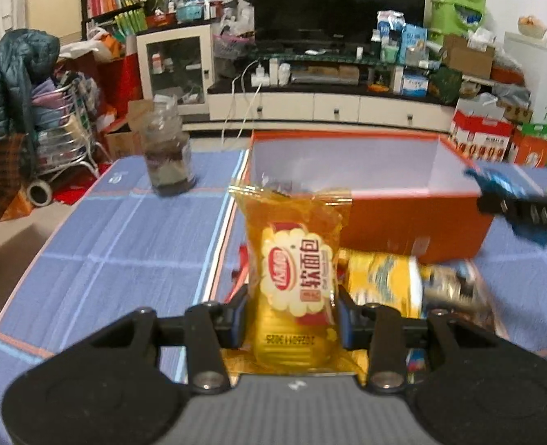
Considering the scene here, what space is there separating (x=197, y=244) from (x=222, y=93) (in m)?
1.365

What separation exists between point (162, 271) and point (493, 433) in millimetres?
363

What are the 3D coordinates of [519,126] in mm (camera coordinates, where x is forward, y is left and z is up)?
(1280, -1421, 561)

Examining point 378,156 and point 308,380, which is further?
point 378,156

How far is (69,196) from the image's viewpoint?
1274 mm

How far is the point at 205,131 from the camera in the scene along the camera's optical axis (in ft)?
5.577

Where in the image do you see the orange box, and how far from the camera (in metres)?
[412, 223], 0.292 metres

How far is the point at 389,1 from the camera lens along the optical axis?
133.0cm

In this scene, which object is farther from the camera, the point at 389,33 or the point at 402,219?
the point at 389,33

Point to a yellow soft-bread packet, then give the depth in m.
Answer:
[293,268], 0.129 m

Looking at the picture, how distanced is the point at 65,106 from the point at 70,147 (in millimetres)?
201

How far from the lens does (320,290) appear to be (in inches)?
4.87

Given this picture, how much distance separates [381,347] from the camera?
2.90 inches

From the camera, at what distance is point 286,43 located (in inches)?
62.04

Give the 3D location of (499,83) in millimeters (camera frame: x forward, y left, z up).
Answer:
(1287, -1313, 826)

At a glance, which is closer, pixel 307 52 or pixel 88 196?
pixel 88 196

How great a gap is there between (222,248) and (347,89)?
138.8cm

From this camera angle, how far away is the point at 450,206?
0.918 ft

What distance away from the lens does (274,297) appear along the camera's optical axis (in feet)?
0.404
